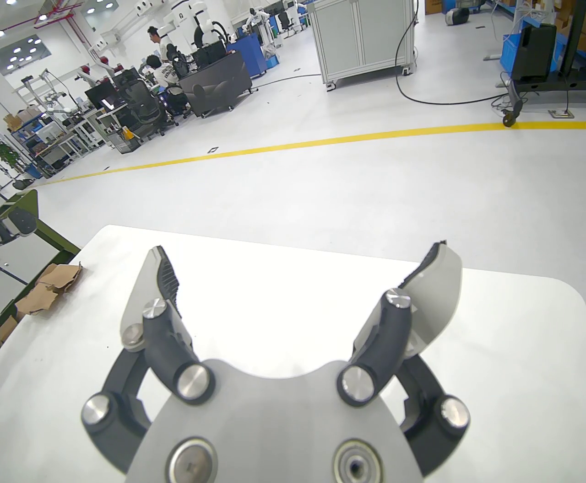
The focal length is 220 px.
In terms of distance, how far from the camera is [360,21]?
2035 mm

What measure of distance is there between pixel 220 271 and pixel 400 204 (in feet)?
3.417

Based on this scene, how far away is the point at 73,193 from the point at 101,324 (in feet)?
13.584

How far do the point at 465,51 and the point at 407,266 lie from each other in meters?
3.391

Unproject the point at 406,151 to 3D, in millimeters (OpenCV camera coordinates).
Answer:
(788, -516, 1377)

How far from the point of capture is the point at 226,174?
1.989 meters

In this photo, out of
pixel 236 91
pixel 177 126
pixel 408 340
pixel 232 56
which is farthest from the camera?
pixel 177 126

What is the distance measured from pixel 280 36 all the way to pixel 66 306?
6536mm

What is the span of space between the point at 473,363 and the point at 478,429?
0.055 meters

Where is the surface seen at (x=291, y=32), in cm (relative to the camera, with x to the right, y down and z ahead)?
(16.9, -487.8, 508.3)

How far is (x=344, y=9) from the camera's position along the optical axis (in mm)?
2004

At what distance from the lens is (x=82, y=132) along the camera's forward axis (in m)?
3.617

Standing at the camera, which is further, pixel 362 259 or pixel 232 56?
pixel 232 56

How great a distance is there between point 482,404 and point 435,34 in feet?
15.067

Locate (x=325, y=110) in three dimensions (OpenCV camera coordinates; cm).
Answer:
(42.1, -126.4, 223.9)

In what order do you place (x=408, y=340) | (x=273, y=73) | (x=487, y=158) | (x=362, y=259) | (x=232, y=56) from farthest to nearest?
(x=273, y=73) → (x=232, y=56) → (x=487, y=158) → (x=362, y=259) → (x=408, y=340)

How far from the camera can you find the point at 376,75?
2493 millimetres

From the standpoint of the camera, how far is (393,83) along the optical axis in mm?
2179

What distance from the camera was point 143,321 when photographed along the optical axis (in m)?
0.075

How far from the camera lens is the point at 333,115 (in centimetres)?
209.7

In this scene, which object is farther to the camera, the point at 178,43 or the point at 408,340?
the point at 178,43

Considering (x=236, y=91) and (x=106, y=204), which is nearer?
(x=106, y=204)

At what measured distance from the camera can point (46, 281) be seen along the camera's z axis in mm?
497
